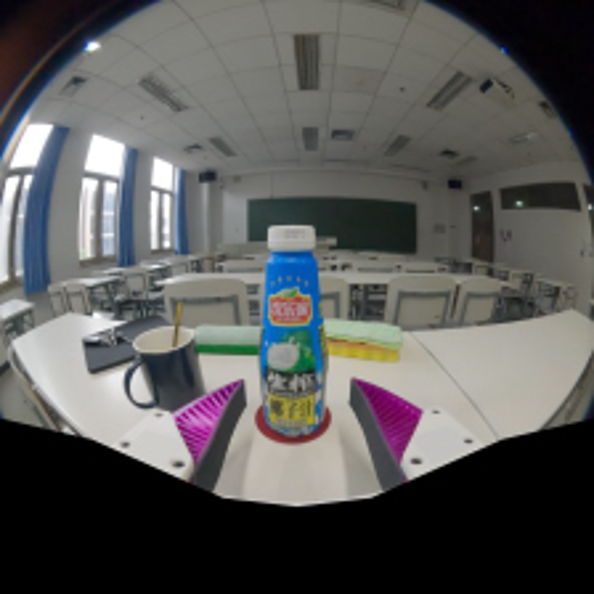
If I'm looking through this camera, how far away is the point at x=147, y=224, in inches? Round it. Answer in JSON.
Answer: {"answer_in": 148}
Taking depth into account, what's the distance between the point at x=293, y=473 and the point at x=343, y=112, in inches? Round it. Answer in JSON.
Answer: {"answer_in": 153}
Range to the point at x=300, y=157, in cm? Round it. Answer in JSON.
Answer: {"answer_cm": 477}
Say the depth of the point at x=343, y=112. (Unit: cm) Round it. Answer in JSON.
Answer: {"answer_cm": 261}
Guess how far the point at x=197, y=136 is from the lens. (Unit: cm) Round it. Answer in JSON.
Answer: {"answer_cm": 307}
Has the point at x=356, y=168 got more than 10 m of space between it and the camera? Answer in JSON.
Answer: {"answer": false}
